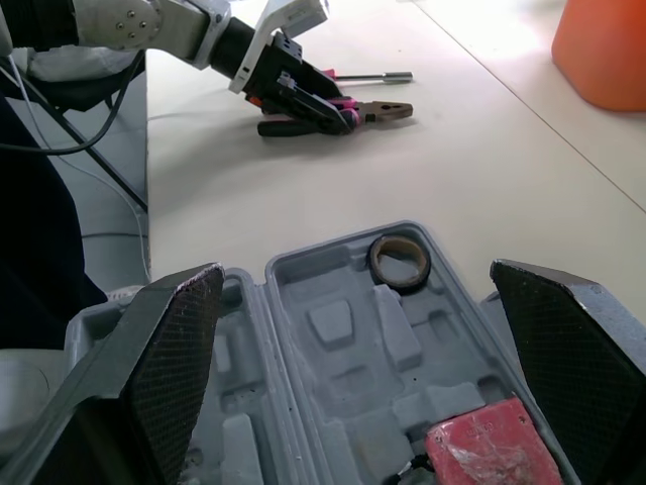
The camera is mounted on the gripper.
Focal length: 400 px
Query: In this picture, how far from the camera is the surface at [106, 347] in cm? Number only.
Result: 6.3
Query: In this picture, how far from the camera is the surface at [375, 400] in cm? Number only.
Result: 22.9
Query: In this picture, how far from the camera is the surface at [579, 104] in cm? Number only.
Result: 41.3
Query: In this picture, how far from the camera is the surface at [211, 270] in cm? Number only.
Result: 9.6
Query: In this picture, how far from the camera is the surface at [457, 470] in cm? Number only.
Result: 19.1
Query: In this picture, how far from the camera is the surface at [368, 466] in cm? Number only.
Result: 20.6
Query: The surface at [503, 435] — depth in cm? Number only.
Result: 20.1
